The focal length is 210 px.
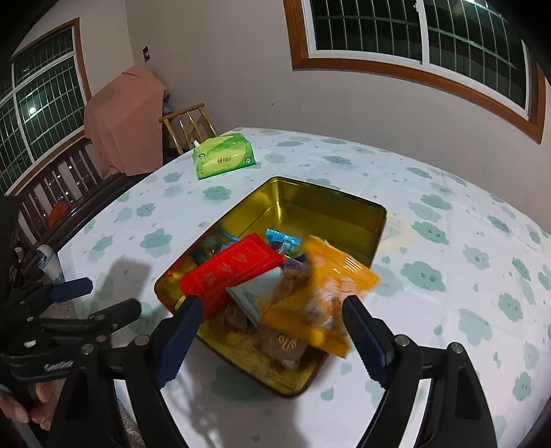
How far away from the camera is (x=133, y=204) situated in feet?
1.392

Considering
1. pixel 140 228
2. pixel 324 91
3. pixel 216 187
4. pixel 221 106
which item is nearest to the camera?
pixel 140 228

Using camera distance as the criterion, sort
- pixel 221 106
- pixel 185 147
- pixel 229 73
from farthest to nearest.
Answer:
1. pixel 185 147
2. pixel 221 106
3. pixel 229 73

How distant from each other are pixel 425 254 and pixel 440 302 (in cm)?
7.6

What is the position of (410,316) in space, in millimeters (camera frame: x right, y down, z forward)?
(152, 85, 184)

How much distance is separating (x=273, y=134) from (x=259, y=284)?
0.571 meters

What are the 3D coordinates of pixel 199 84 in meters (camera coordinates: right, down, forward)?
(-0.635, -1.346, 1.417)

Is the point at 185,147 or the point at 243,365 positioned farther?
the point at 185,147

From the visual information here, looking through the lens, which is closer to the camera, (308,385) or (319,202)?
(308,385)

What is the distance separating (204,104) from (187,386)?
6.158ft

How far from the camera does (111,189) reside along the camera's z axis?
1576 millimetres

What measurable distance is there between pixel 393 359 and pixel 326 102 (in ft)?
4.280

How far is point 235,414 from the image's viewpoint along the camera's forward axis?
0.141 m

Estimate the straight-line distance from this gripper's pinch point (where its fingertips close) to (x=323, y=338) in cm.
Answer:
4.5

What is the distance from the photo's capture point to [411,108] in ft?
2.464

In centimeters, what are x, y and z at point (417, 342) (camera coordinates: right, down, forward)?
(15.2, 10.8, 16.2)

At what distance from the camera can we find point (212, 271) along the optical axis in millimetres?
213

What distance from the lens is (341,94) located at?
3.084 feet

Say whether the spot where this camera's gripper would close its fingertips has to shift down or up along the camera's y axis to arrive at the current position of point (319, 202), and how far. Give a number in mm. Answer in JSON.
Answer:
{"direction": "up", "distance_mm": 88}

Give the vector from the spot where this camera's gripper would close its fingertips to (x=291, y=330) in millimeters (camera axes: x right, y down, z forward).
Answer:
(12, 24, 1)

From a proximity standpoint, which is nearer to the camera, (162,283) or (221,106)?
(162,283)

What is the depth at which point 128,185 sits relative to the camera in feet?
5.585

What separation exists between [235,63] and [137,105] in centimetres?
105.8

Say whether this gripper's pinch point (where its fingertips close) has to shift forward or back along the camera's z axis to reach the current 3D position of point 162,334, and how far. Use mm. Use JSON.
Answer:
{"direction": "back", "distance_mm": 57}

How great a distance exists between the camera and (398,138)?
909 millimetres

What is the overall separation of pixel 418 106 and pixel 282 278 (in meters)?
1.153

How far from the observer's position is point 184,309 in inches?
3.52
